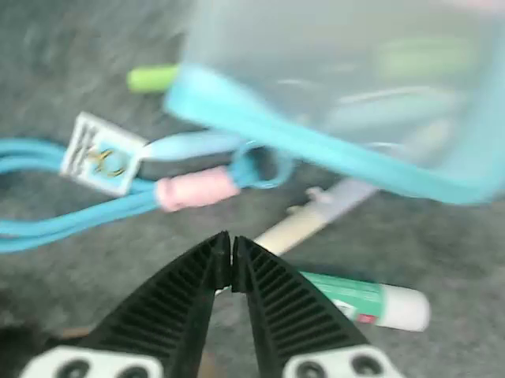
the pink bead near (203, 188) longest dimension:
3.5 centimetres.
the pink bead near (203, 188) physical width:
1.6 centimetres.
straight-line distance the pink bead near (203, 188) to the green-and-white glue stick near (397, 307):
11.3 centimetres.
